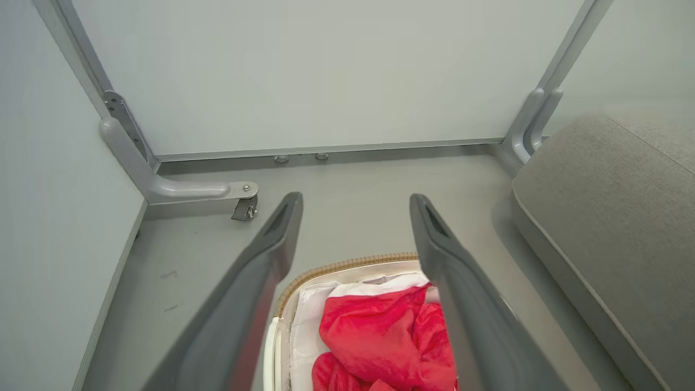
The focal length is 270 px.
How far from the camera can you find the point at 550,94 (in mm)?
697

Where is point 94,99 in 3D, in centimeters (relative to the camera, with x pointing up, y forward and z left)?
(12.8, 37.8, 38.4)

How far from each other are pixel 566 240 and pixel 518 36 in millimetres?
443

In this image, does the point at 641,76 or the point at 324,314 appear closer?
the point at 324,314

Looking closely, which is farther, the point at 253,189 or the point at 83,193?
the point at 253,189

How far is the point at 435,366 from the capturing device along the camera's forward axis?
0.268m

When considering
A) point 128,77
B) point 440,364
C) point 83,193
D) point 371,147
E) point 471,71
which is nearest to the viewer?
point 440,364

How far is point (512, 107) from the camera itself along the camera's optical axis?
709 mm

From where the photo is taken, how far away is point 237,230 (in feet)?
1.880

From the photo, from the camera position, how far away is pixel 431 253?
8.2 centimetres

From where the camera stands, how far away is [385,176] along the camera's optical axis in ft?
2.418

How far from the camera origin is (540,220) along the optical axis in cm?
50.1

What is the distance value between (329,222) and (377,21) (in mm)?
424

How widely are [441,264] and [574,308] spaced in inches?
25.72

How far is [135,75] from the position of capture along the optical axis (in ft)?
1.531

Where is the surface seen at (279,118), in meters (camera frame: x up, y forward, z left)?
(0.150, 0.592, 0.154)

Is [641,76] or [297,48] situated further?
[641,76]

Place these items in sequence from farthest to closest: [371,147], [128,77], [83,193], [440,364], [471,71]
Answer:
[371,147] > [471,71] > [128,77] > [83,193] > [440,364]

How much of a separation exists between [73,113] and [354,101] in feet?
1.571

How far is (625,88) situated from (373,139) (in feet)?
2.552

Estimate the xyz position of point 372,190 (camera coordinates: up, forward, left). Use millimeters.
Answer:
(-14, 696, -63)

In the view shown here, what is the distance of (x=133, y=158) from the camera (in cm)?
44.2

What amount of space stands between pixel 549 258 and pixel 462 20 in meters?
0.503
